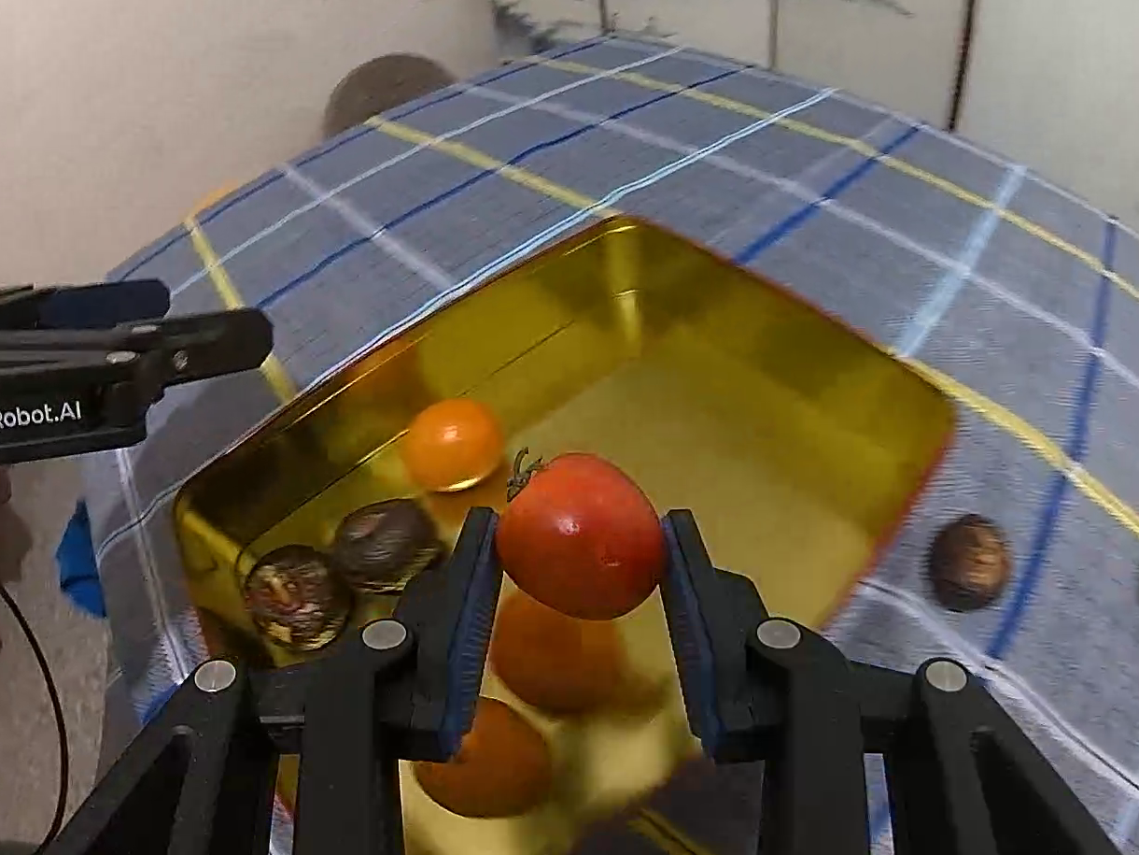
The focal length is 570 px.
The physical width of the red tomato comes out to 32 millimeters.
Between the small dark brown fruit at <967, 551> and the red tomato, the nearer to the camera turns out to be the red tomato.
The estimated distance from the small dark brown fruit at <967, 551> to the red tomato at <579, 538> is 152 millimeters.
